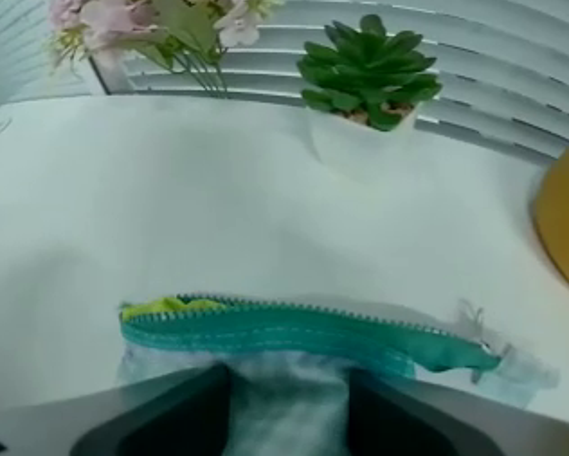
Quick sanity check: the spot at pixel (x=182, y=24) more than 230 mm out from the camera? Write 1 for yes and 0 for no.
0
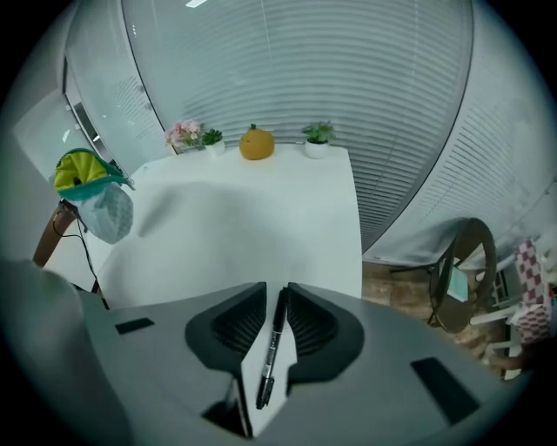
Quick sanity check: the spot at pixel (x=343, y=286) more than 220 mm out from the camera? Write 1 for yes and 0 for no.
0
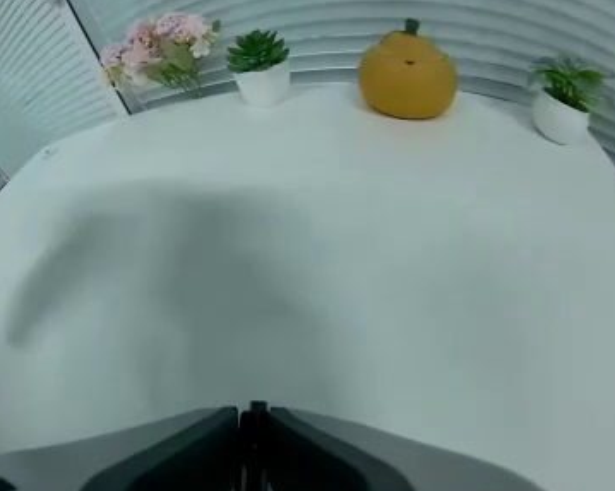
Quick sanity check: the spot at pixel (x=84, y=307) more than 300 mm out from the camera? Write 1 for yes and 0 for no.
0
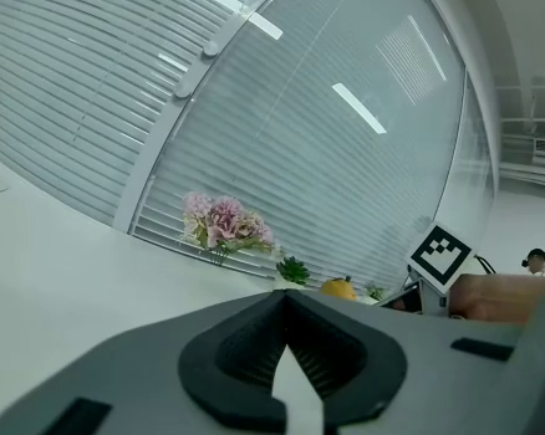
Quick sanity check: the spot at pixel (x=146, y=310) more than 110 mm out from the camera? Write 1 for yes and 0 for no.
1
